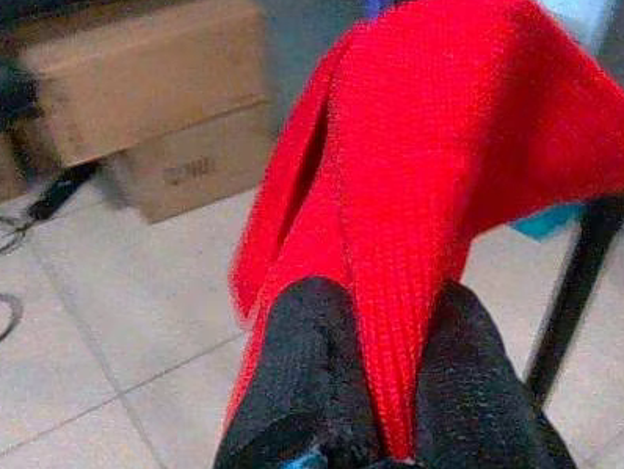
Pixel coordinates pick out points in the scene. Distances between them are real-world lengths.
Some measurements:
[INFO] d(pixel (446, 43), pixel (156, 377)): 1.033 m.
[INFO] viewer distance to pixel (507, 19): 0.083 m.
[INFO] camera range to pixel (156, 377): 1.044 m.
